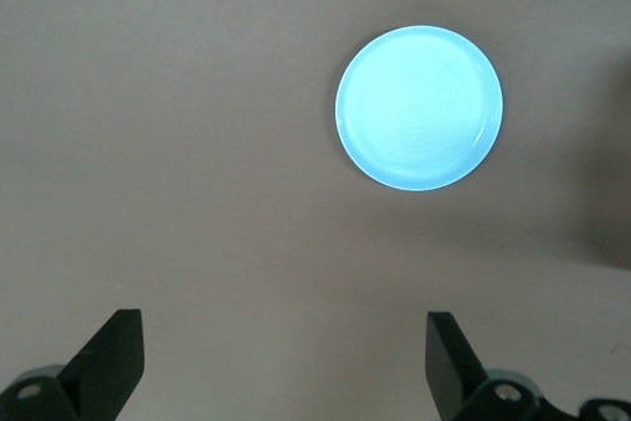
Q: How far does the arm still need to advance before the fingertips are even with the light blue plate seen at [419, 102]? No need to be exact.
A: 40 centimeters
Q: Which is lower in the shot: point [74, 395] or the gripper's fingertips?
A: point [74, 395]
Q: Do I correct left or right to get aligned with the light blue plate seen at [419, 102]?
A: right
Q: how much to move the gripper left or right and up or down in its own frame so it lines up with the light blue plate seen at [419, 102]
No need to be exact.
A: right: 13 centimeters and up: 9 centimeters
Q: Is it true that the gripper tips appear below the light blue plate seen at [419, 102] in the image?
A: yes
